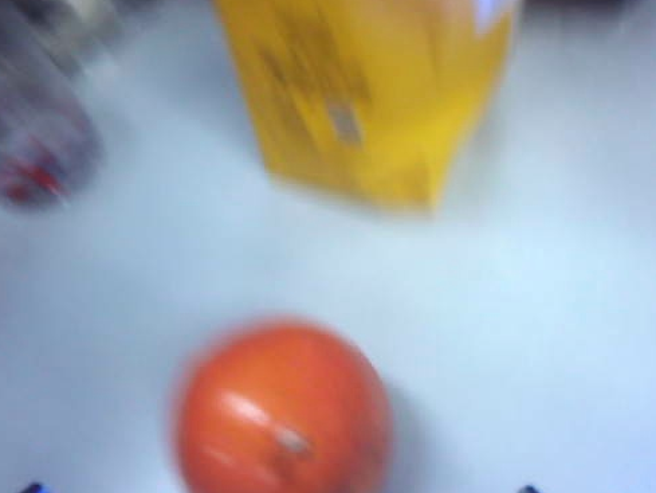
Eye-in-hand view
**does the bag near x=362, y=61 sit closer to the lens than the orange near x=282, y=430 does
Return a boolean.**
false

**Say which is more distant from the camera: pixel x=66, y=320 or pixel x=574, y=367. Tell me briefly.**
That would be pixel x=66, y=320.

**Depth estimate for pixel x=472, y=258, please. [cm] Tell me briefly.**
I'd estimate 28.5 centimetres.

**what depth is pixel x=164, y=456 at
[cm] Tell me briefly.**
Estimated at 25.9 centimetres.

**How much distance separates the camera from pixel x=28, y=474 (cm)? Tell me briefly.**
It's 26.5 centimetres away.

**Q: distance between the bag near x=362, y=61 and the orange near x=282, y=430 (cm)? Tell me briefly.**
I get 13.3 centimetres.

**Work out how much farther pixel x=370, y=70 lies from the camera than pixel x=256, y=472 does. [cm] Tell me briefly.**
Approximately 4.7 centimetres.

